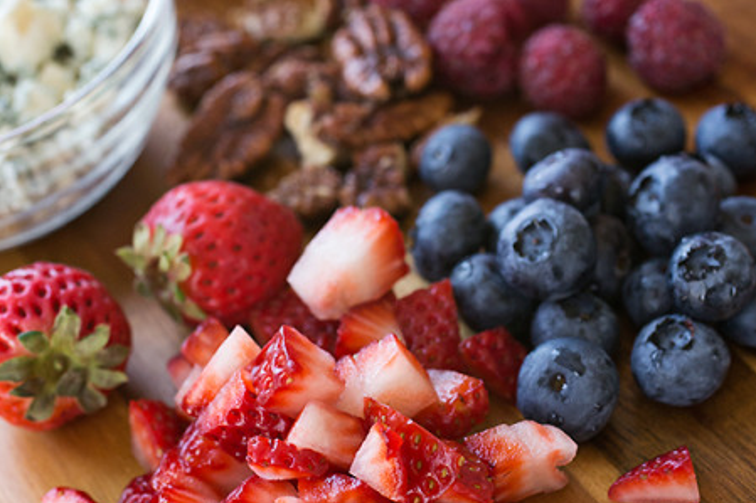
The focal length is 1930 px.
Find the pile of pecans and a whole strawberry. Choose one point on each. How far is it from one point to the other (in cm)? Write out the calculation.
Pile of pecans: at (307, 98), depth ~ 40.5 cm
Whole strawberry: at (212, 249), depth ~ 35.3 cm
Offset across the image ~ 3.5 cm
Depth offset = 40.5 - 35.3 = 5.2 cm
Total distance = sqrt(offset across the image**2 + depth offset**2) = sqrt(3.5**2 + 5.2**2) = 6.3 cm
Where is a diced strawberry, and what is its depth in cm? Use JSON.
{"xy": [418, 465], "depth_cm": 31.5}
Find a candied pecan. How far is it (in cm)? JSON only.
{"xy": [229, 130], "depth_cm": 40.1}
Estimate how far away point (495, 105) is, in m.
0.40
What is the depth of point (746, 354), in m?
0.35
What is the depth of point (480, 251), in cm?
36.1
